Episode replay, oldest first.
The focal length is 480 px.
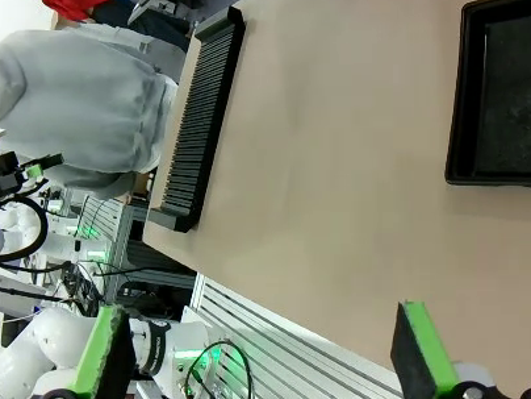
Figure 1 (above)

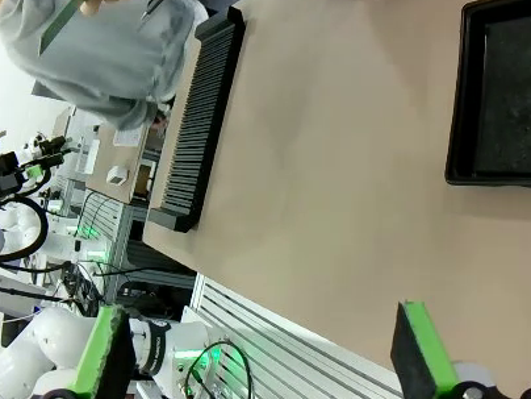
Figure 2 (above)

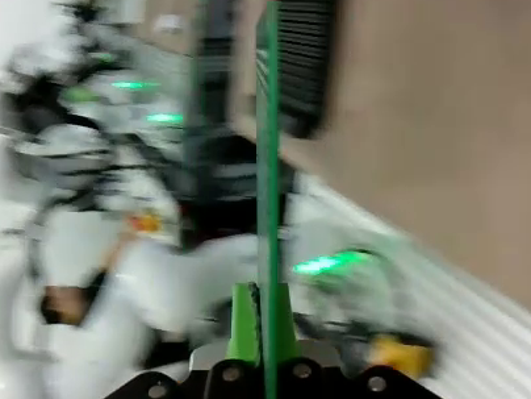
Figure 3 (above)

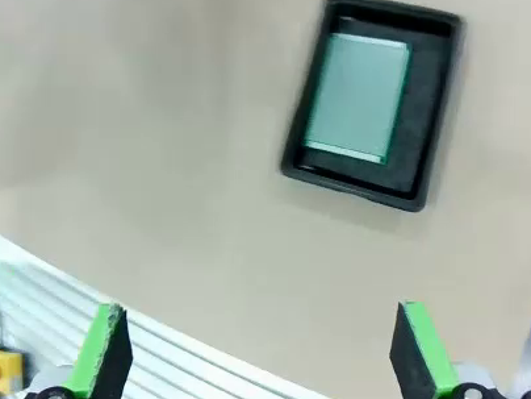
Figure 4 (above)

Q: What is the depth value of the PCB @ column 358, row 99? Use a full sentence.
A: By my estimate, the PCB @ column 358, row 99 is 44 cm from the camera.
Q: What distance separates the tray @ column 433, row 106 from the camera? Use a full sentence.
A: Seen from the camera, the tray @ column 433, row 106 lies at a depth of 42 cm.
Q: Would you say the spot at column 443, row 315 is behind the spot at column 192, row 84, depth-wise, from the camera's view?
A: nope
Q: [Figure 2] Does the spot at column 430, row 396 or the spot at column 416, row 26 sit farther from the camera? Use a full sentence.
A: Comparing the spot at column 430, row 396 with the spot at column 416, row 26, the object at greater depth is the spot at column 416, row 26.
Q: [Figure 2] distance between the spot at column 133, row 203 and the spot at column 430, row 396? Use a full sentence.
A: The straight-line distance between the spot at column 133, row 203 and the spot at column 430, row 396 is 210 cm.
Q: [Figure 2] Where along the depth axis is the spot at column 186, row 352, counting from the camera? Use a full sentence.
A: Measured from the camera, the spot at column 186, row 352 is 105 cm away.
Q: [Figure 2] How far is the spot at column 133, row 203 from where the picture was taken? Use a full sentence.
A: The spot at column 133, row 203 has a depth from the camera of 211 cm.
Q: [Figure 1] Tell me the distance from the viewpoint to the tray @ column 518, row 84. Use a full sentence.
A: Relative to the camera, the tray @ column 518, row 84 sits at a depth of 39 cm.
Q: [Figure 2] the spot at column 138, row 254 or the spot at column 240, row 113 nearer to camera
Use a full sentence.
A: From the camera's viewpoint, the closer of the spot at column 138, row 254 and the spot at column 240, row 113 is the spot at column 240, row 113.
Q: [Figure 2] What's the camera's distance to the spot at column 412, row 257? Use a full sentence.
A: The z-distance from the camera to the spot at column 412, row 257 is 48 cm.
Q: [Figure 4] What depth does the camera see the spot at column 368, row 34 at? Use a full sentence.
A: Measured from the camera, the spot at column 368, row 34 is 44 cm away.
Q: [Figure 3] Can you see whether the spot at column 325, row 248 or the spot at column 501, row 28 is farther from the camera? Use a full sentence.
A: Of the pair the spot at column 325, row 248 and the spot at column 501, row 28, the one farther out is the spot at column 325, row 248.
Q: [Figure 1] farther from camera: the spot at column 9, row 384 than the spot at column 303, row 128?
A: yep
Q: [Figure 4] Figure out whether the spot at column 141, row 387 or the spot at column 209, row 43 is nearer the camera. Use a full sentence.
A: From the camera's viewpoint, the closer of the spot at column 209, row 43 and the spot at column 141, row 387 is the spot at column 209, row 43.
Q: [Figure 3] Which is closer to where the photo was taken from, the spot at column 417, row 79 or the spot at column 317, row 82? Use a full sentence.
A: From the camera's viewpoint, the closer of the spot at column 417, row 79 and the spot at column 317, row 82 is the spot at column 417, row 79.
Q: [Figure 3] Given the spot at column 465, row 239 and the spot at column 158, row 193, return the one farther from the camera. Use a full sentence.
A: Looking at the spot at column 465, row 239 and the spot at column 158, row 193, the one further back is the spot at column 158, row 193.
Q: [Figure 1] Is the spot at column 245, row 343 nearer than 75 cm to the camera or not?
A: nope
